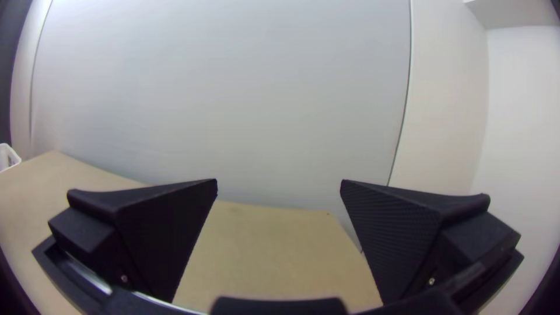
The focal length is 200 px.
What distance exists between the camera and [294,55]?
0.592 metres

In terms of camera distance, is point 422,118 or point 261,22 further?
point 422,118

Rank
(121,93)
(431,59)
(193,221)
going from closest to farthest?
(193,221)
(121,93)
(431,59)

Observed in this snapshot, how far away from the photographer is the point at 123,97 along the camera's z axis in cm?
51.7

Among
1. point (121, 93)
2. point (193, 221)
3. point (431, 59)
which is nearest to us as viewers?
point (193, 221)

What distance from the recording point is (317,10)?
1.893 feet

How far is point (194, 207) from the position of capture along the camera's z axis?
0.080 m

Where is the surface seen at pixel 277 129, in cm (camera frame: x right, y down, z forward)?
(-0.8, -1.2, 61.9)

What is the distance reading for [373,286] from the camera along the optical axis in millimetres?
283

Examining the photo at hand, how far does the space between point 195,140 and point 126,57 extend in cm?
39.4

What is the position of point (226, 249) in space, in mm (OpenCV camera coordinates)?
(-115, 246, 362)

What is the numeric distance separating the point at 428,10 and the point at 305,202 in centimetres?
99.5

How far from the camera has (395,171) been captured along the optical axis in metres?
0.725

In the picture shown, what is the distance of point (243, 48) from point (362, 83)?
1.360ft

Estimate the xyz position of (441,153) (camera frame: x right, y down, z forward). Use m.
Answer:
(0.724, 0.087, 0.681)

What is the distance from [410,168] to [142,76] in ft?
3.611

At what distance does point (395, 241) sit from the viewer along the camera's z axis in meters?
0.056

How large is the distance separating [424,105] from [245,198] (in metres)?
0.805

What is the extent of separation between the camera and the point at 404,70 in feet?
2.184

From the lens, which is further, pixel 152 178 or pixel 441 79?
pixel 441 79

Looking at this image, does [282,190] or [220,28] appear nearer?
[220,28]

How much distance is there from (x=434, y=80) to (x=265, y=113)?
74.9 centimetres

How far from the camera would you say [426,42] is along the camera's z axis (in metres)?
0.623
